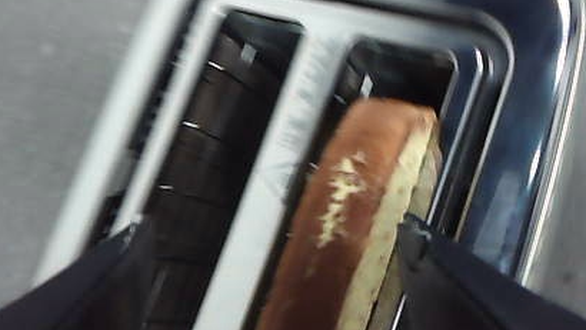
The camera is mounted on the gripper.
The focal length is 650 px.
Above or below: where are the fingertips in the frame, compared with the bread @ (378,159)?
Below.
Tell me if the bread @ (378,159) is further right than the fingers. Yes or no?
Yes.
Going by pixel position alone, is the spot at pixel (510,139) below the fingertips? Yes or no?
No.
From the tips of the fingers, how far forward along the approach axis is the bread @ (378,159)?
1 in.
